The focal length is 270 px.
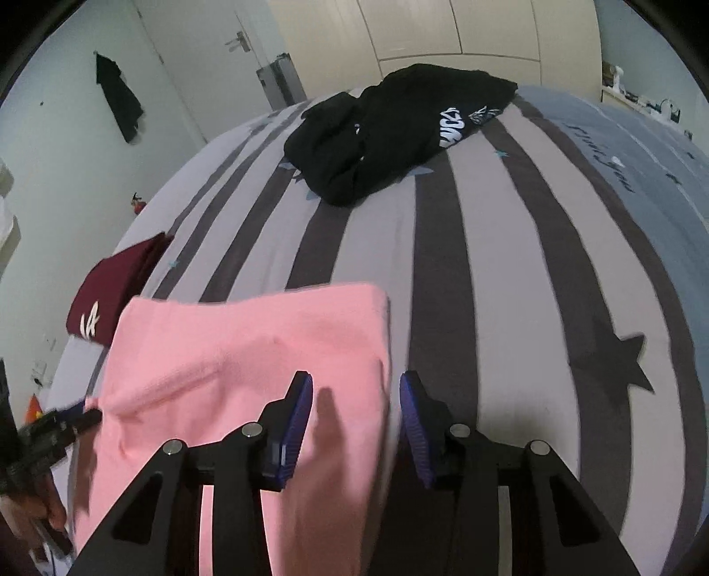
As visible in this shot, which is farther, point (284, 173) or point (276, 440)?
point (284, 173)

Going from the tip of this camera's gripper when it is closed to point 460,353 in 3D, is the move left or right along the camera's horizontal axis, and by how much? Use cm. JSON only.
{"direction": "right", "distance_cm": 6.0}

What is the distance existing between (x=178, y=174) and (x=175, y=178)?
1.8 centimetres

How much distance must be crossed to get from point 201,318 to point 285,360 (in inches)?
4.05

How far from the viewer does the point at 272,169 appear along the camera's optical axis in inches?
14.35

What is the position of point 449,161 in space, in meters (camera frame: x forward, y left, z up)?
(0.262, -0.107, 0.166)

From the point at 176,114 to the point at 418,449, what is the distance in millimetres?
2653

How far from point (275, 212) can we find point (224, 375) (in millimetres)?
201

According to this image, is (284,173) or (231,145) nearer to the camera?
(284,173)

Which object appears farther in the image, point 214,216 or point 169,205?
point 169,205

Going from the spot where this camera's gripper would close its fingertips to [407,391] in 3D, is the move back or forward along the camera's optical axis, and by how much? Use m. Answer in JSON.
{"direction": "back", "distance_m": 0.024}

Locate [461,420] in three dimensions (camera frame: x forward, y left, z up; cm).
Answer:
(12.7, -5.6, -5.8)

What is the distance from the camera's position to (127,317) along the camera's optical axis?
0.730 ft

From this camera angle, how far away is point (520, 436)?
111 mm

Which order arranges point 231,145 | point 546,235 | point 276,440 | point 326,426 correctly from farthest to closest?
point 231,145 → point 546,235 → point 326,426 → point 276,440

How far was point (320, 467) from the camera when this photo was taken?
0.404 feet

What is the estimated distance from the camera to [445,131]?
278 millimetres

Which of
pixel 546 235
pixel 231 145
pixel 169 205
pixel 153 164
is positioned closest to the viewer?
pixel 546 235

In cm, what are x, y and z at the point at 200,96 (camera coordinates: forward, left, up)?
(143.8, 123.7, 170.7)

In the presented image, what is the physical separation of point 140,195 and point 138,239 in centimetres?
163.8

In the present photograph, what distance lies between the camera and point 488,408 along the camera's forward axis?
12.5 cm

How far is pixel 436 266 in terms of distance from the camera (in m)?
0.186

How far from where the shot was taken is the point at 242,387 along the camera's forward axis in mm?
158

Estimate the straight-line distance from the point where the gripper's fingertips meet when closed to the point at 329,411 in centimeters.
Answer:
2.6

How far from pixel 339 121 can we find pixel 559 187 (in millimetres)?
323

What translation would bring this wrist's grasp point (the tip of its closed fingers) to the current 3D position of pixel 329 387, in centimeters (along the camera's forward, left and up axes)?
(2.0, 1.5, -0.8)

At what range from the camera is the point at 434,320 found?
16.4 centimetres
